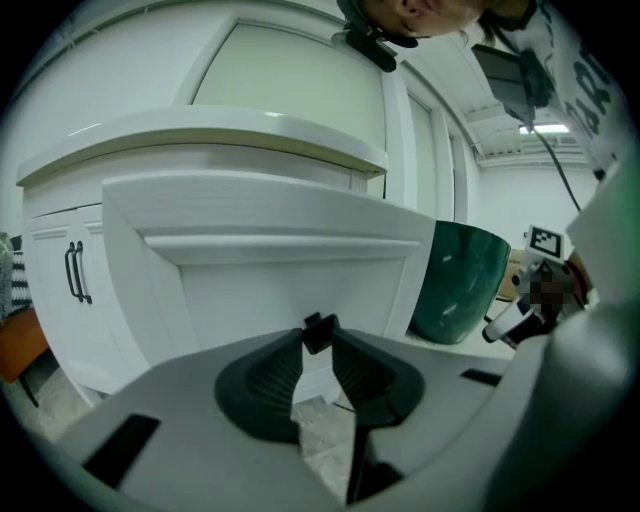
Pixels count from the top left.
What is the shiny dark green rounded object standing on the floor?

A large pot or bin

How far away from the viewer does the point at (410,228) sit?

roughly 14.0 cm

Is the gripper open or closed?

Mostly closed, around a black handle

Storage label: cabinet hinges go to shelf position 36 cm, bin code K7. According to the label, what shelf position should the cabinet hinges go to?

The cabinet hinges should go to shelf position 36 cm.

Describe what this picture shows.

A wide-angle view from a gripper at the front of a white cabinet, with a person in a cap leaning in at the upper right.

If you measured straight from the small black handle at (320,332) to the point at (429,139) with a ruler, what would you get?

roughly 248.6 cm

